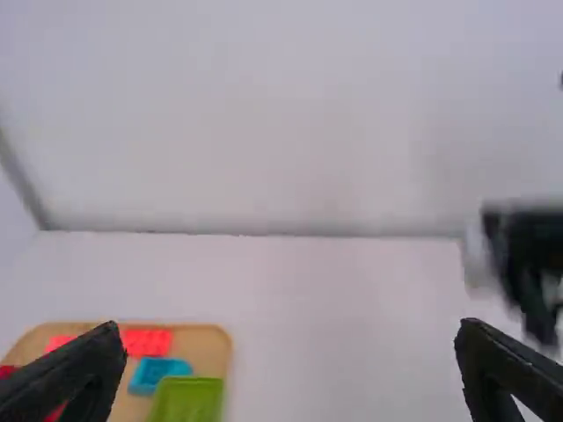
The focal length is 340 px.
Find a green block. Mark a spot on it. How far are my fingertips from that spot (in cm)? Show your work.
Where the fingertips would meet: pixel (290, 338), depth: about 9.5 cm
Green block: pixel (185, 399), depth: about 33.6 cm
Ahead = object depth - fingertip depth = 33.6 - 9.5 = 24.1 cm
Right of the fingertips: about -10.3 cm
Down from the fingertips: about 14.9 cm
Straight-line distance = sqrt(ahead^2 + right^2 + down^2) = sqrt(24.1^2 + (-10.3)^2 + 14.9^2) = 30.1 cm
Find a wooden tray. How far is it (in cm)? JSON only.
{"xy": [204, 345], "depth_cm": 41.4}
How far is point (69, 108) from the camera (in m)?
0.50
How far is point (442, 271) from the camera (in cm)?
50.1
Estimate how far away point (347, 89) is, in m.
0.45
